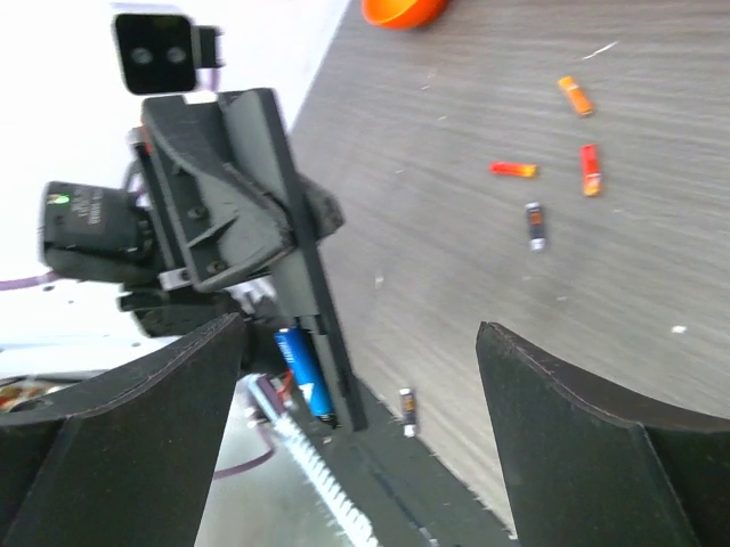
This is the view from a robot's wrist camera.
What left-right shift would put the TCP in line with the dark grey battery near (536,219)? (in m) For the dark grey battery near (536,219): 0.143m right.
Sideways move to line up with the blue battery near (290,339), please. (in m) 0.031m left to line up with the blue battery near (290,339).
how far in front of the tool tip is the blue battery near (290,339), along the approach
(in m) About 0.021m, forward only.
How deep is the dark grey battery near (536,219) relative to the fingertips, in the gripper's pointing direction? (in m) Something like 0.190m.
